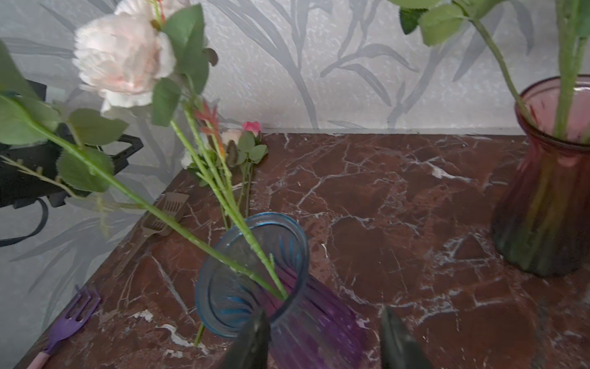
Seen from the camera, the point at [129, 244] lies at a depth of 69.2 centimeters.
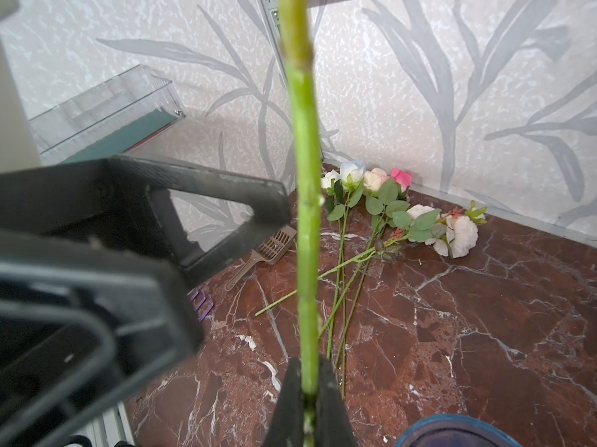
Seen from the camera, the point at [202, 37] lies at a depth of 51.7 centimeters.
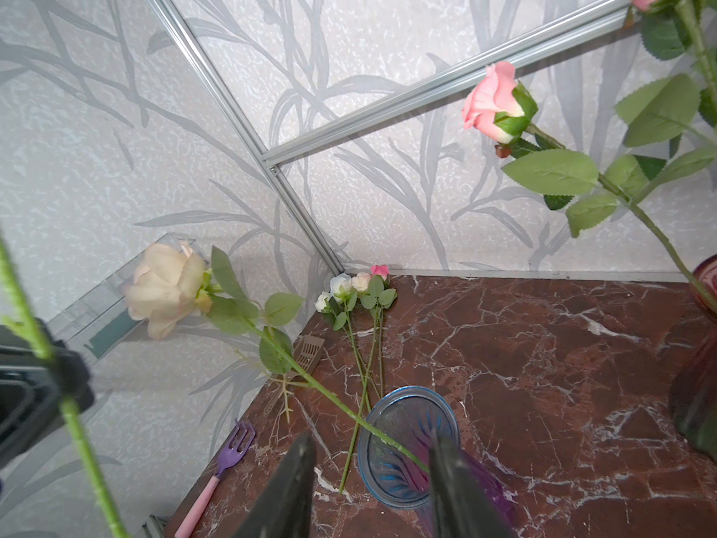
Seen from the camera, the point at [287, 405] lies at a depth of 69.6 centimeters.
